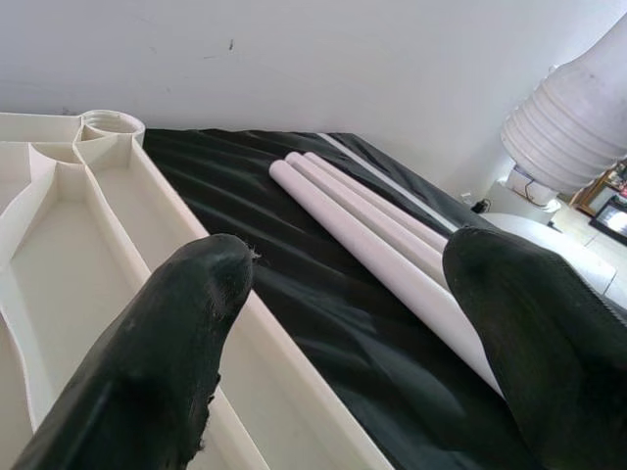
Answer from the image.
1. Give me the direct distance from the spot at 451,37 to the spare legs at 377,245.
A) 0.635 m
B) 1.164 m
C) 2.133 m
D) 0.347 m
A) 0.635 m
2. how far away is the spot at 311,360 from the spot at 226,449
A) 0.127 m
B) 0.313 m
C) 0.081 m
D) 0.200 m
C) 0.081 m
3. Is the distance from the camera to the spot at 451,37 greater than the distance to the spare legs at 377,245?
A) No
B) Yes
B) Yes
